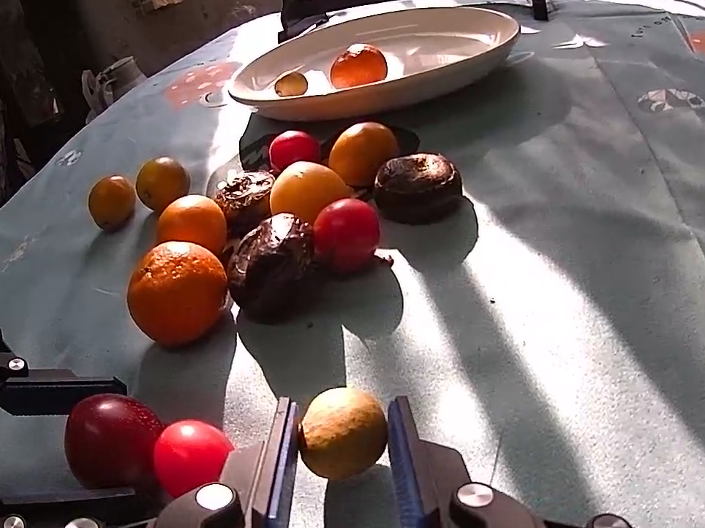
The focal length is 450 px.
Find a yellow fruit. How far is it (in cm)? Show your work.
Location: (342, 432)
Edges: (343, 387), (343, 479)
Apparent size = 479 - 387 = 92 px
Physical size ≈ 2.6 cm
Distance = focal length × physical size / apparent size = 450 × 2.6 / 92 = 12.7 cm
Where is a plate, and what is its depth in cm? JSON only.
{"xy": [469, 58], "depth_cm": 25.6}
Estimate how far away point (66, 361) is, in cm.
21.2
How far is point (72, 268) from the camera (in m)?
0.282
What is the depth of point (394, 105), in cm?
27.6
